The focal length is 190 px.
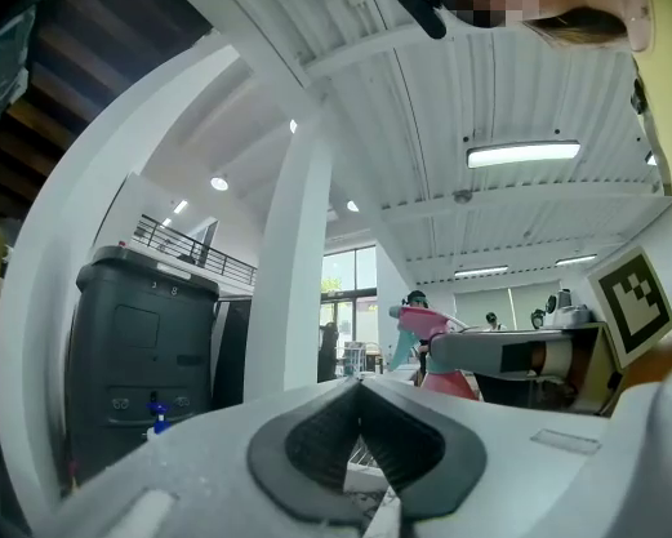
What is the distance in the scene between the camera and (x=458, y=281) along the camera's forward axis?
502.2cm

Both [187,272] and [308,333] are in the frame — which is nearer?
[187,272]

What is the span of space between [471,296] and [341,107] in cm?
551.8

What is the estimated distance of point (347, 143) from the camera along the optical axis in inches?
64.30

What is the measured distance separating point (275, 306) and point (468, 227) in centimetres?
326.3

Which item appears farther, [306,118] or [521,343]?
[306,118]

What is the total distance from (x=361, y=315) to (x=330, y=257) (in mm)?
2516

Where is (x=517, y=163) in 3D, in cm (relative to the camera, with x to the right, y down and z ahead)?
(196.2, -123.6, 150.9)

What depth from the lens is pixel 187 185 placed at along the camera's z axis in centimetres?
499.5

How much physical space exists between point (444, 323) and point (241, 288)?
6717mm

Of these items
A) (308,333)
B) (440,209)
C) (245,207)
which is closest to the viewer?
(308,333)

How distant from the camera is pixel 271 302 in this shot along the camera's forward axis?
770 millimetres

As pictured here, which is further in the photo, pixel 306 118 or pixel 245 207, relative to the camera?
pixel 245 207

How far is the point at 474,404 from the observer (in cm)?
5.6

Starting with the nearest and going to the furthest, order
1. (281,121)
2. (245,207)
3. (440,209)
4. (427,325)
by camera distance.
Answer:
1. (427,325)
2. (440,209)
3. (281,121)
4. (245,207)

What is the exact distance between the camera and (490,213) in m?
2.388

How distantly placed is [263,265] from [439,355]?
0.858 metres

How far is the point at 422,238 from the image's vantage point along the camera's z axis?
3.224 meters

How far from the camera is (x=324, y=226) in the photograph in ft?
3.429

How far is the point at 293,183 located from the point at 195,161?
5.852 m

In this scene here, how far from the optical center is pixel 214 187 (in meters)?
5.239

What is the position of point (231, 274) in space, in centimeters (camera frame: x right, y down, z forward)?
(-330.5, 12.4, 585.9)

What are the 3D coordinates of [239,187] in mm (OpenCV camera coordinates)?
(-2951, -2492, 5530)
